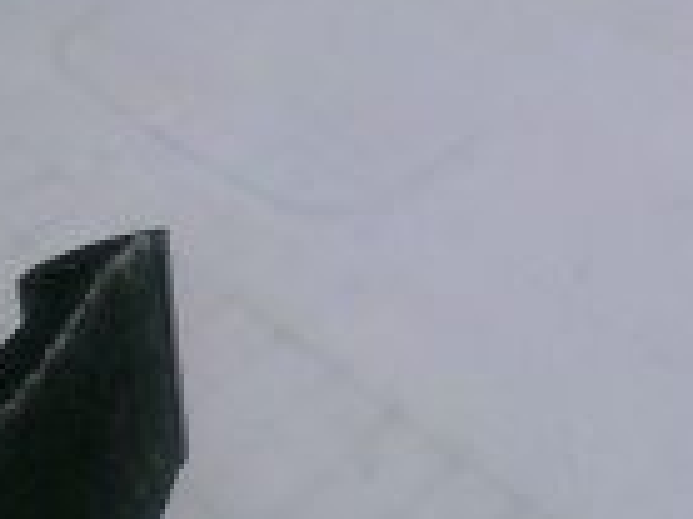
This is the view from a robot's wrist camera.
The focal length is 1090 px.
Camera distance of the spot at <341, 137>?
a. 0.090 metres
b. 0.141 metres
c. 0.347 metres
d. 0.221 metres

c

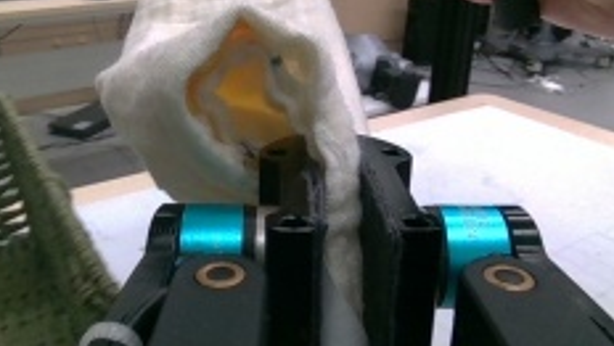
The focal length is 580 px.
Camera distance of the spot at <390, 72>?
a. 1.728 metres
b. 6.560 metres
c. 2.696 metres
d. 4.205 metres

c

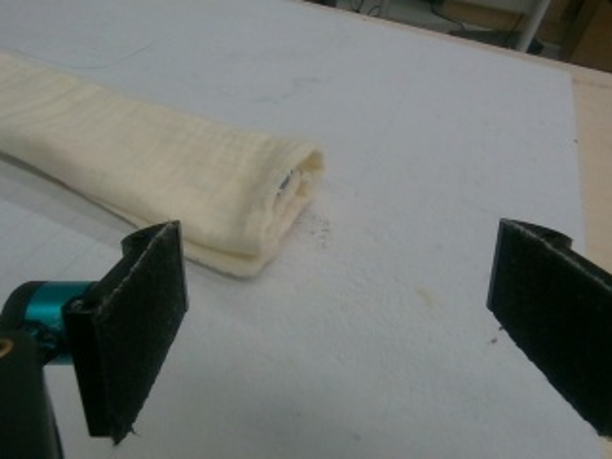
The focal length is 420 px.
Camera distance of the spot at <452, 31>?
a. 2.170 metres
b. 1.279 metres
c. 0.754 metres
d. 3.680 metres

a

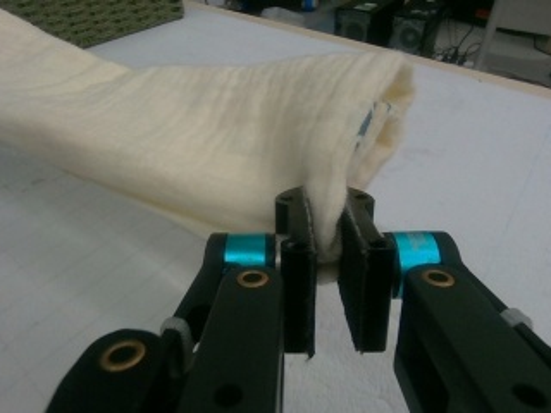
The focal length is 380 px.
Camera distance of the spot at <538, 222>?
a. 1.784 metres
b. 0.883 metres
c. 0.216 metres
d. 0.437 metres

c

